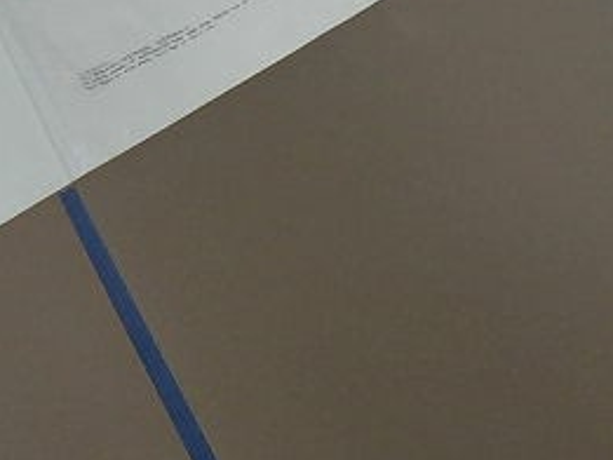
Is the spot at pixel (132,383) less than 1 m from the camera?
Yes
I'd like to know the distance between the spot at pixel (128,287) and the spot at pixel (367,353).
Estimated: 0.140 m.
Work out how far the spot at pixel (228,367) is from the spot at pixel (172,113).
That's roughly 0.287 m.
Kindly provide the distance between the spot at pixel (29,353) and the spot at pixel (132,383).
They're about 0.064 m apart.
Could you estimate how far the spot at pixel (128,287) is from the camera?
Maybe 0.597 m.
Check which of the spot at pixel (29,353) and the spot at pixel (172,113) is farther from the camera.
Looks like the spot at pixel (172,113).
